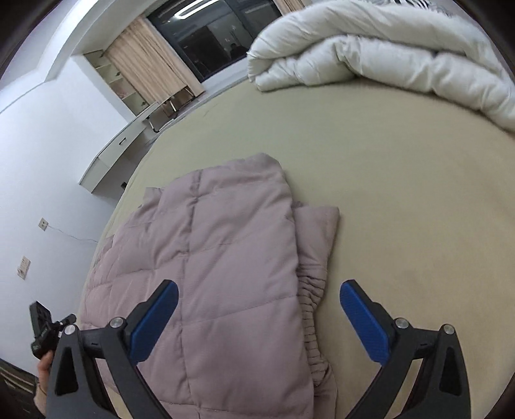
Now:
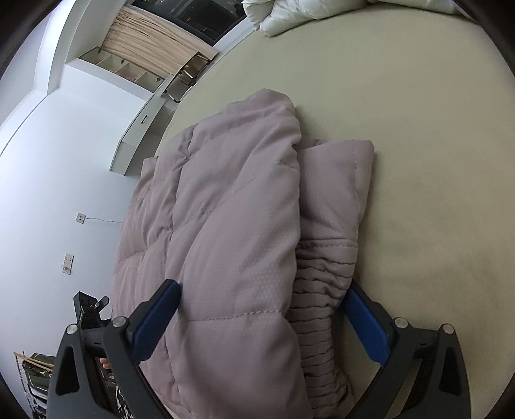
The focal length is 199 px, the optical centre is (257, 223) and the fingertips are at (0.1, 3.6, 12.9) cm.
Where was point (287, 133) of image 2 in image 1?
[285, 196]
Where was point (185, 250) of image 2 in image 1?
[207, 269]
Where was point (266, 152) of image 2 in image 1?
[274, 209]
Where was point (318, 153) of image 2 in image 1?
[304, 213]
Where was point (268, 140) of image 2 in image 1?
[273, 200]
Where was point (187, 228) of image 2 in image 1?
[207, 253]
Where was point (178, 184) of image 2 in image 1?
[192, 219]
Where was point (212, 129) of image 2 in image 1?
[222, 180]
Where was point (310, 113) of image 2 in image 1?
[294, 179]
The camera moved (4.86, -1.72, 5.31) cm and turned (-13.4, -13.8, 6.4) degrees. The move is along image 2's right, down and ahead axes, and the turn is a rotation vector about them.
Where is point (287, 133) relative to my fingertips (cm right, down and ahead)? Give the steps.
Same point in image 1: (285, 196)
Lens distortion: small
Without the rotation = (285, 196) rotated by (13.4, 13.8, -6.4) degrees = (334, 136)
Parallax in x = 334 - 287 = 47 px
Pixels from centre = 334 - 257 = 77 px
Depth = (focal length * move right - pixels from centre * move ahead) / parallax = (199 * 4.86 - 77 * 5.31) / 47 = (967.14 - 408.87) / 47 = 558.27 / 47 = 11.9 cm
Right of the camera ≈ 2.0 cm
Down from the camera ≈ -5.9 cm
Offset = (right, down, depth) - fingertips = (2.0, -5.9, 11.9) - (0.1, 3.6, 12.9) = (1.9, -9.5, -1.0) cm
Would closing now pinch that exact spot? no
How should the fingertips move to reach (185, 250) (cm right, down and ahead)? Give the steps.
Same point in image 1: (207, 269)
Lens distortion: small
Without the rotation = (207, 269) rotated by (13.4, 13.8, -6.4) degrees = (259, 223)
Parallax in x = 259 - 185 = 74 px
Pixels from centre = 259 - 257 = 2 px
Depth = (focal length * move right - pixels from centre * move ahead) / parallax = (199 * 4.86 - 2 * 5.31) / 74 = (967.14 - 10.62) / 74 = 956.52 / 74 = 12.9 cm
Right of the camera ≈ -4.9 cm
Down from the camera ≈ 1.8 cm
Offset = (right, down, depth) - fingertips = (-4.9, 1.8, 12.9) - (0.1, 3.6, 12.9) = (-5.0, -1.8, 0.0) cm
Would closing now pinch that exact spot? no
